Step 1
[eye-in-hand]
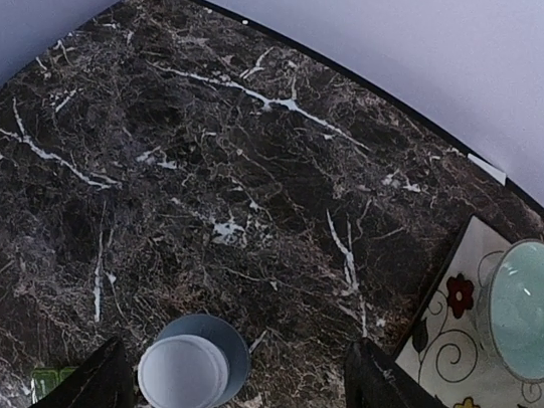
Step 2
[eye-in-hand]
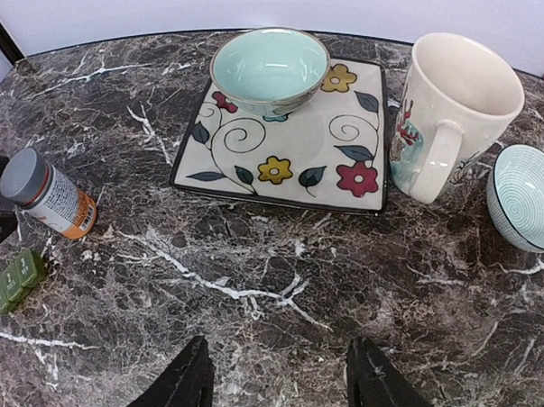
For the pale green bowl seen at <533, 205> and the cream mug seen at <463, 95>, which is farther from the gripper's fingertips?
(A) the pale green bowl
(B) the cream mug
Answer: A
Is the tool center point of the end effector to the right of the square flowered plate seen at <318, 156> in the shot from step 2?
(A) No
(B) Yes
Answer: A
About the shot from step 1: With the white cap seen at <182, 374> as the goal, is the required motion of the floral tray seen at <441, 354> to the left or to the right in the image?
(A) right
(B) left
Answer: B
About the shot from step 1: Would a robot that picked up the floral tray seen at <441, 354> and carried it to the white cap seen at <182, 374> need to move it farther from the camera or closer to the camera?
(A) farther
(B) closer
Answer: B
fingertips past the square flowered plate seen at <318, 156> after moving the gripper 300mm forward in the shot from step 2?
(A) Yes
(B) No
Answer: A
